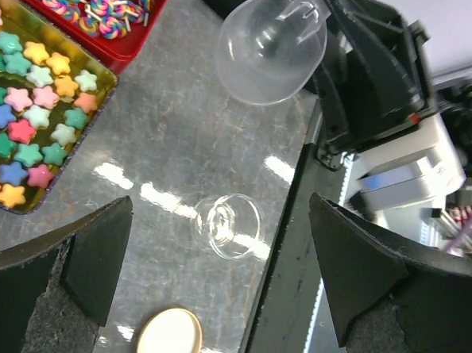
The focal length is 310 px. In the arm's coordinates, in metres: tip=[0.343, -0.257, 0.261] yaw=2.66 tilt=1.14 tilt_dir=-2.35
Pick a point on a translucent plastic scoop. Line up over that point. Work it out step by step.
Translucent plastic scoop: pixel (273, 36)
Where the gripper would land: (101, 212)
Gap right in the picture ≈ 0.064 m
Gap up in the picture ≈ 0.124 m
Picture right, in the arm's axes = (cos(yaw), sin(yaw)) = (cos(2.66), sin(2.66)) = (-0.886, 0.463)
Picture up, in the arm's axes = (-sin(yaw), cos(yaw)) = (-0.463, -0.886)
Move = gap right × picture right + gap up × picture up = 0.064 × (-0.886, 0.463) + 0.124 × (-0.463, -0.886) = (-0.114, -0.080) m
Goal = tip + move = (0.343, -0.257) + (-0.114, -0.080) = (0.229, -0.337) m
Distance to move = √((-0.114)² + (-0.080)²) = 0.139 m
Lined up before moving (within 0.02 m)? 0.139 ≥ 0.02, so no
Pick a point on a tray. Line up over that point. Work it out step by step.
Tray: pixel (21, 20)
Where the gripper would land: (101, 212)
Gap right in the picture ≈ -0.098 m
Gap up in the picture ≈ 0.189 m
Picture right, in the arm's axes = (cos(yaw), sin(yaw)) = (cos(2.66), sin(2.66)) = (-0.886, 0.463)
Picture up, in the arm's axes = (-sin(yaw), cos(yaw)) = (-0.463, -0.886)
Move = gap right × picture right + gap up × picture up = -0.098 × (-0.886, 0.463) + 0.189 × (-0.463, -0.886) = (-0.001, -0.213) m
Goal = tip + move = (0.343, -0.257) + (-0.001, -0.213) = (0.342, -0.470) m
Distance to move = √((-0.001)² + (-0.213)²) = 0.213 m
Lined up before moving (within 0.02 m)? 0.213 ≥ 0.02, so no
